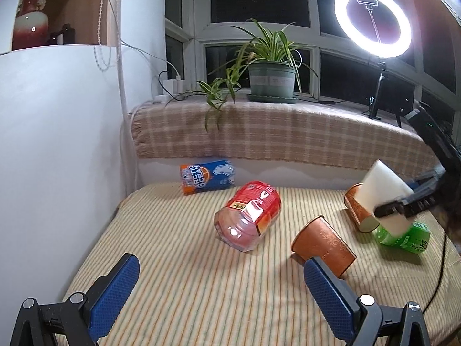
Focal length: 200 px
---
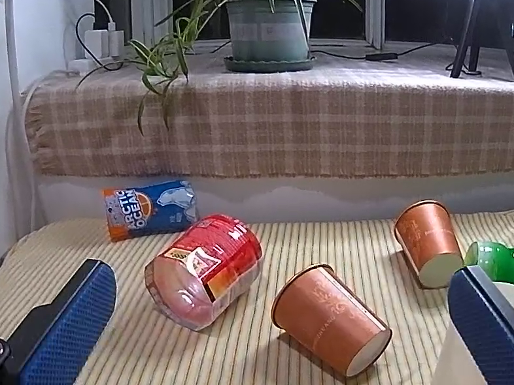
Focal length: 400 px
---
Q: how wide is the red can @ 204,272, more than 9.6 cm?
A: no
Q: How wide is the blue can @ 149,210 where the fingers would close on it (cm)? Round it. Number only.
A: 6
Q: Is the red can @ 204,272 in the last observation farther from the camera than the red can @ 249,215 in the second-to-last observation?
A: yes
